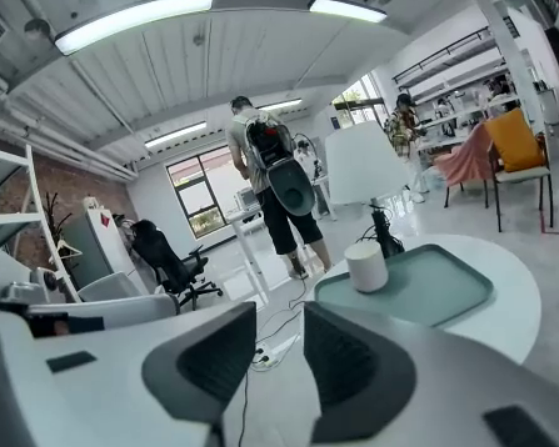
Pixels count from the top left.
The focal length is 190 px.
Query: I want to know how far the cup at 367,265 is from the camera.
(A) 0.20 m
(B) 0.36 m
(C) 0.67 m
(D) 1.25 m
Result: B
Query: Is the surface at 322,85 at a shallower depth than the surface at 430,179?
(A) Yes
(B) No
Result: B
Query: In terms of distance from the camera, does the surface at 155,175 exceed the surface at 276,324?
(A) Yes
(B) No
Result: A
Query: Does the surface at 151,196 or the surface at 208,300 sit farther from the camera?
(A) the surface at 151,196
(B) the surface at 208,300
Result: A
